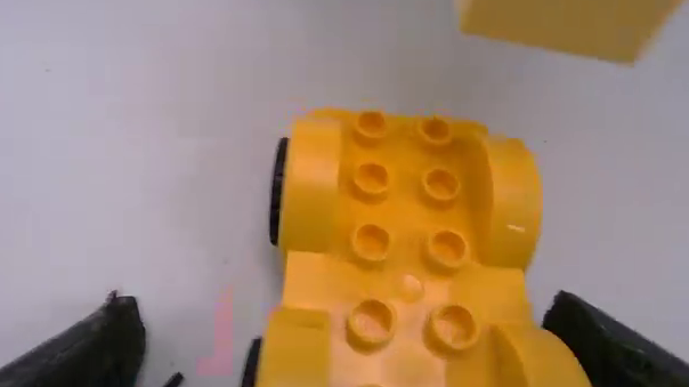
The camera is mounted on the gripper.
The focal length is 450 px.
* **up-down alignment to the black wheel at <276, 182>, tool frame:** Up 0.023 m.
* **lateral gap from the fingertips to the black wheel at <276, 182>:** Left 0.014 m.
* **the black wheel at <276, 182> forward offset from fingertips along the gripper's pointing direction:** 0.020 m.
